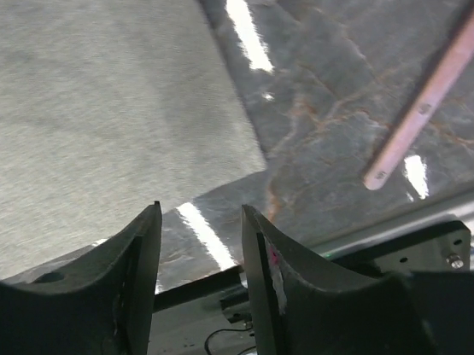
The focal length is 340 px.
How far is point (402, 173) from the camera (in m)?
0.217
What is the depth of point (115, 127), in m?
0.180
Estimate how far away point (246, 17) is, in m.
0.152
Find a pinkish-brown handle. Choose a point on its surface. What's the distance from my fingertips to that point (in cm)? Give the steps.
Where the fingertips would meet: pixel (200, 211), depth ≈ 14.9 cm
Pinkish-brown handle: pixel (465, 44), depth ≈ 16.2 cm
Forward = object depth − fingertip depth = 16.2 − 14.9 = 1.3 cm
Right of the fingertips ≈ 13.0 cm
Down from the fingertips ≈ -8.0 cm
Total distance = √(forward² + right² + down²) = √(1.3² + 13.0² + (-8.0)²) = 15.3 cm
